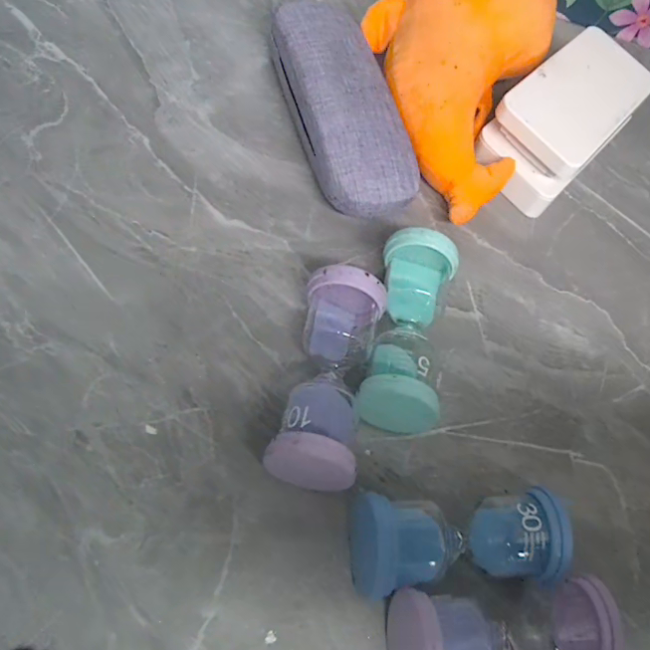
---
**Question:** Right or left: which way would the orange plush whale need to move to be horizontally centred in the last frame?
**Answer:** Left

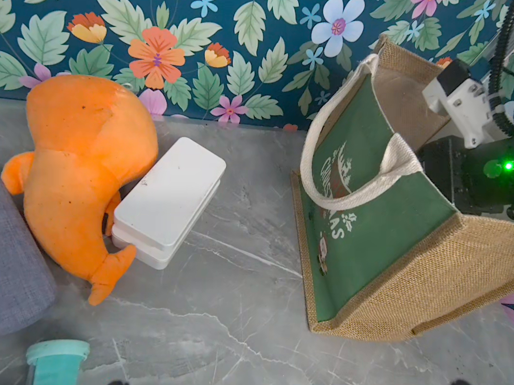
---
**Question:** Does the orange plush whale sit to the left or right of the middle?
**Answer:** Left

